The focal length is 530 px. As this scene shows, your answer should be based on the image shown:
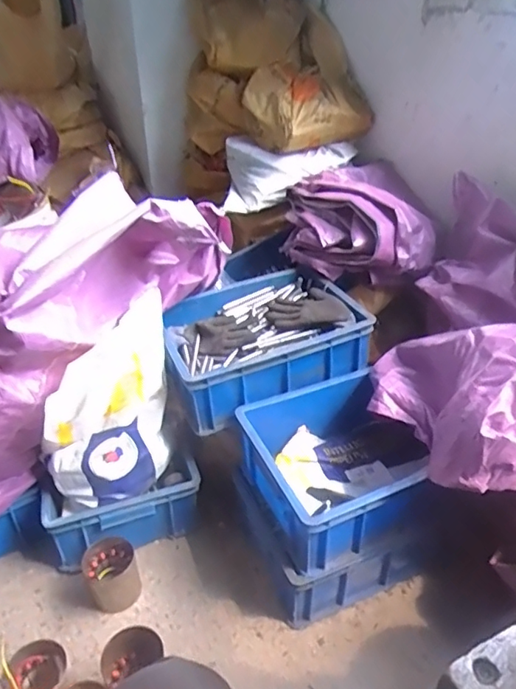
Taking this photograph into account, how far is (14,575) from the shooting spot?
1.049m

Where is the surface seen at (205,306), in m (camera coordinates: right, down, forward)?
(-0.119, -0.085, 1.196)

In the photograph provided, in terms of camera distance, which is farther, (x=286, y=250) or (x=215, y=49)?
(x=215, y=49)

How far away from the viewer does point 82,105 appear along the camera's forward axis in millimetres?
1810

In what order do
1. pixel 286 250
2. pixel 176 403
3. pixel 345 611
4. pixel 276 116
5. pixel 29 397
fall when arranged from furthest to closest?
pixel 276 116 > pixel 286 250 > pixel 176 403 > pixel 345 611 > pixel 29 397

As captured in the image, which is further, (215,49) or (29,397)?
(215,49)

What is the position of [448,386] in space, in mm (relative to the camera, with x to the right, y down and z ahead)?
(313, 70, 874)

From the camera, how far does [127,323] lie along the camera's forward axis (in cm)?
92.7

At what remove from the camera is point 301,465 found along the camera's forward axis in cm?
101.9

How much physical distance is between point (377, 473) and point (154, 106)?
138.7 cm

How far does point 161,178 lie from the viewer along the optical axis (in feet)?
6.230

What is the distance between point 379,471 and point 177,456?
402 millimetres

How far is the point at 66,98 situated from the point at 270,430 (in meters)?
1.344

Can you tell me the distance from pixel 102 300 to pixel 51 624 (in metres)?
0.593

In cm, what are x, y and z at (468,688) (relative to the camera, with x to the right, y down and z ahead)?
(18.0, 29.4, 45.4)

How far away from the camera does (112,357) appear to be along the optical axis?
92.6 cm

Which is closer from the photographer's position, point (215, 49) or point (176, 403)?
point (176, 403)

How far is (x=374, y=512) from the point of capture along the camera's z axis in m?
0.840

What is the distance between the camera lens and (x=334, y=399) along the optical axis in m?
1.084

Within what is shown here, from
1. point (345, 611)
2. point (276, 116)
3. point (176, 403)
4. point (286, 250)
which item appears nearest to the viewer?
point (345, 611)

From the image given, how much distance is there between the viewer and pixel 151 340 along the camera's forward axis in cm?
97.6

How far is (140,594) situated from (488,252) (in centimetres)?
95.3

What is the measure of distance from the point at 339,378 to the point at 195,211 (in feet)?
1.407
